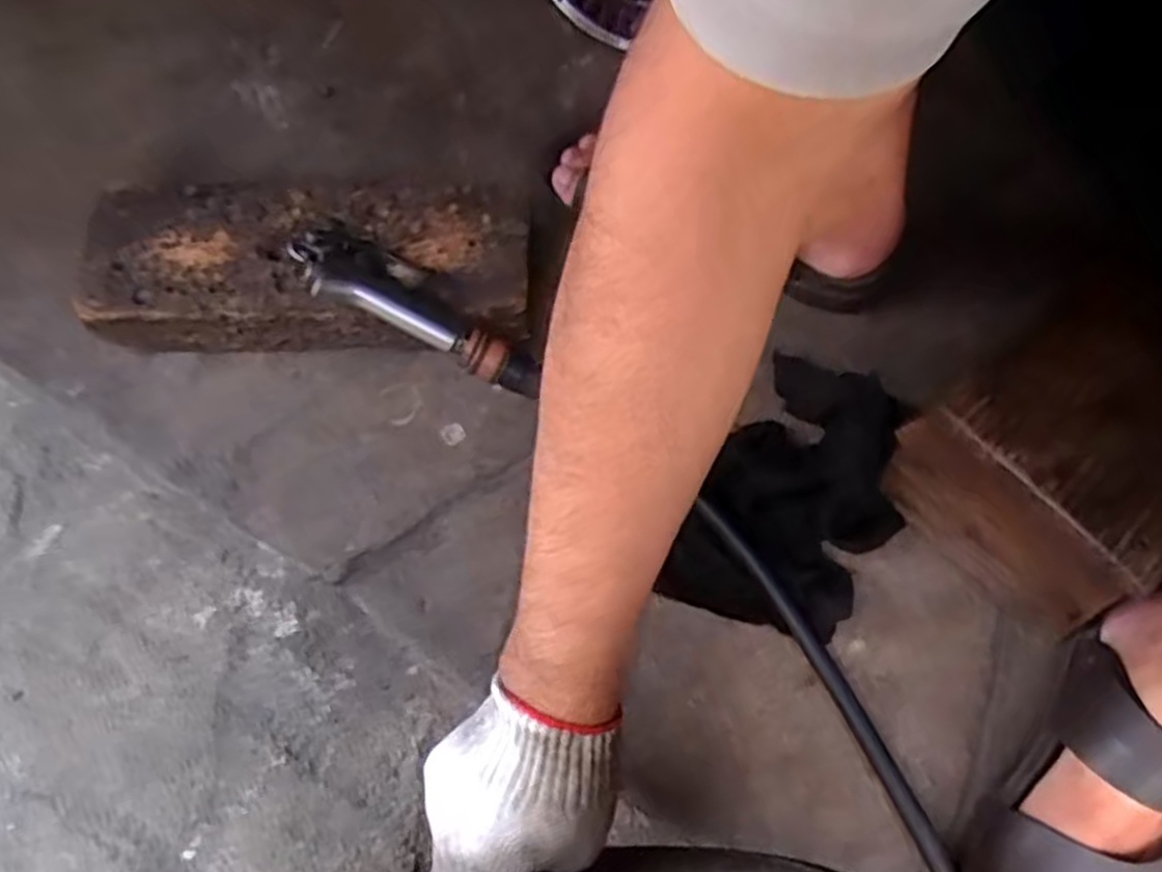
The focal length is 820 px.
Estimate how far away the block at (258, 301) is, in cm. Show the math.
Opposite edges: (78, 273), (528, 260)
True span ≈ 31.0 cm
Apparent span = √((528 − 78)² + (273 − 260)²) = 450 px
Depth = focal length × true span ÷ apparent span = 820 × 31.0 ÷ 450 = 56.5 cm
